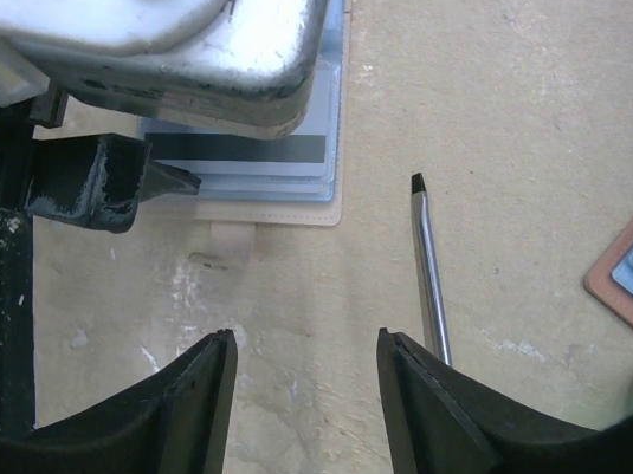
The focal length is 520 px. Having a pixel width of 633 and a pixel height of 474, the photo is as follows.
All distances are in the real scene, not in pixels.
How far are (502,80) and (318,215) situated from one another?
0.11 metres

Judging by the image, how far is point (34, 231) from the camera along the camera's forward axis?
0.841ft

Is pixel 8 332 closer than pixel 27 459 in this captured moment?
No

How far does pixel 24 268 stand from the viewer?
10.08 inches

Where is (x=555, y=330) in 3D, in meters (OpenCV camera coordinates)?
(0.107, 0.042, 0.230)

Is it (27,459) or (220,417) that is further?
(220,417)

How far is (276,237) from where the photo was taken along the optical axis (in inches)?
9.62

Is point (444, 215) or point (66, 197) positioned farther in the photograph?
point (444, 215)

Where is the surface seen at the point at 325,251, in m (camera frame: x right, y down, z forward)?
(0.004, 0.007, 0.242)

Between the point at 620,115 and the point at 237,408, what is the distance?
0.22 meters

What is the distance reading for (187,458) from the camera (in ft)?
0.29

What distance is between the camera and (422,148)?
0.24 m

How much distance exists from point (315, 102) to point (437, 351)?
4.90 inches

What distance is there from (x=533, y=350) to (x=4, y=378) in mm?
255

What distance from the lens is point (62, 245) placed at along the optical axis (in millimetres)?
254

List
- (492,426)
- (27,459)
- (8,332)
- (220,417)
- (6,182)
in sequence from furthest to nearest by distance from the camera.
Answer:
1. (8,332)
2. (6,182)
3. (220,417)
4. (492,426)
5. (27,459)

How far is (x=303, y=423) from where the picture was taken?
0.24m

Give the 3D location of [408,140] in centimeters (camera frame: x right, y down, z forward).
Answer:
(4.3, -4.5, 24.0)

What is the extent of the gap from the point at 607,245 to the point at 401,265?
3.63 inches

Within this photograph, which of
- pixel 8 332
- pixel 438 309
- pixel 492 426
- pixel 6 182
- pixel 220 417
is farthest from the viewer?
pixel 8 332

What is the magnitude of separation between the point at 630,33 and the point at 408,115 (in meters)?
0.11

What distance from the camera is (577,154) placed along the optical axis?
0.23 meters

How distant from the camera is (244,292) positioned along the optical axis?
24.4cm
